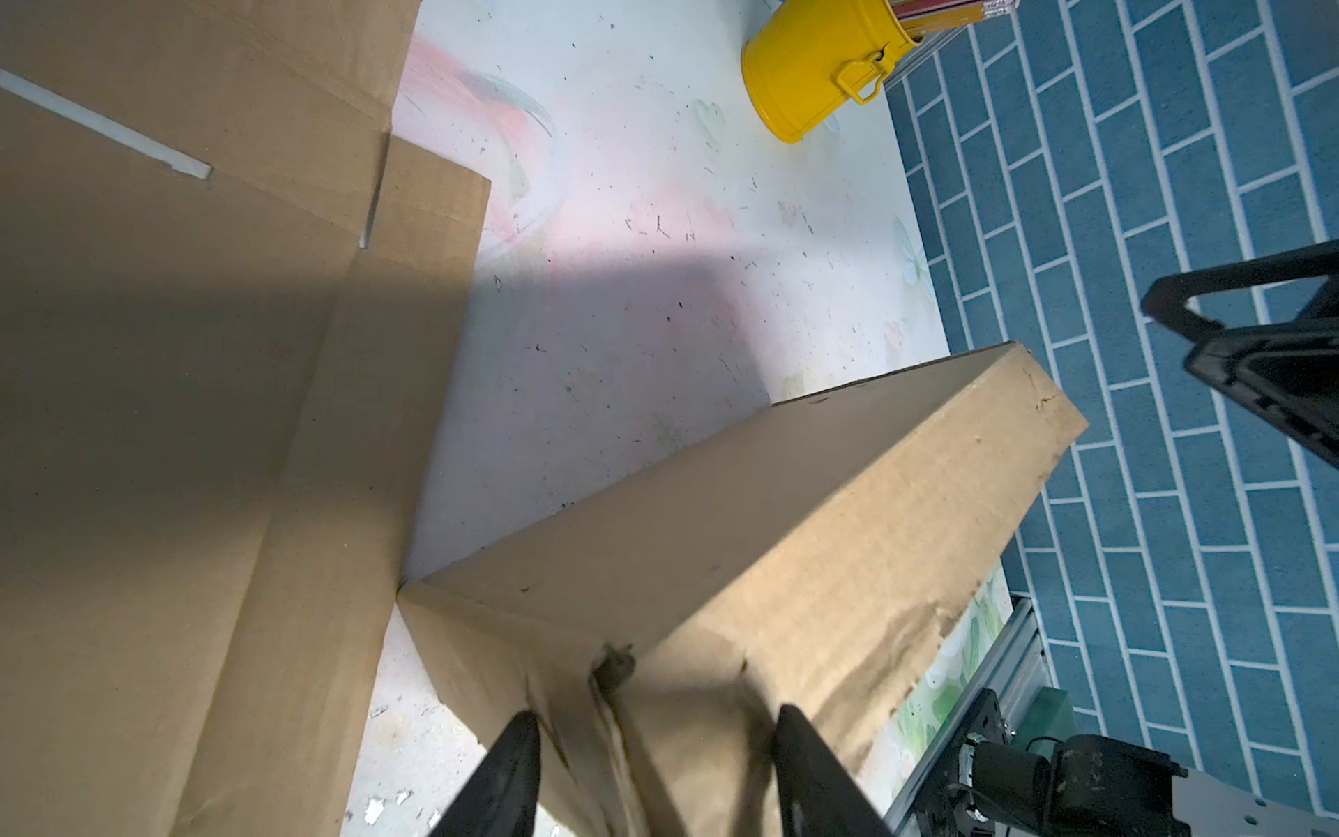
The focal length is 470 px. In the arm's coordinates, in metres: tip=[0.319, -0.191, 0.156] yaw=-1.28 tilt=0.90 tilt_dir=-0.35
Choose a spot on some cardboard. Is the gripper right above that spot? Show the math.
Cardboard: at (778, 568)
Where the gripper would land: (646, 729)
Gap right in the image ≈ 0.027 m
Gap up in the image ≈ 0.030 m
Image right, in the arm's axes = (cos(yaw), sin(yaw)) = (cos(-1.28), sin(-1.28)) = (0.287, -0.958)
Image up, in the arm's axes = (-sin(yaw), cos(yaw)) = (0.958, 0.287)
Move = gap right × image right + gap up × image up = 0.027 × (0.287, -0.958) + 0.030 × (0.958, 0.287) = (0.036, -0.017) m
Target = tip + move = (0.319, -0.191) + (0.036, -0.017) = (0.355, -0.208) m
Distance to move = √(0.036² + (-0.017)²) = 0.040 m
Lined up (within 0.02 m)? 0.040 ≥ 0.02, so no
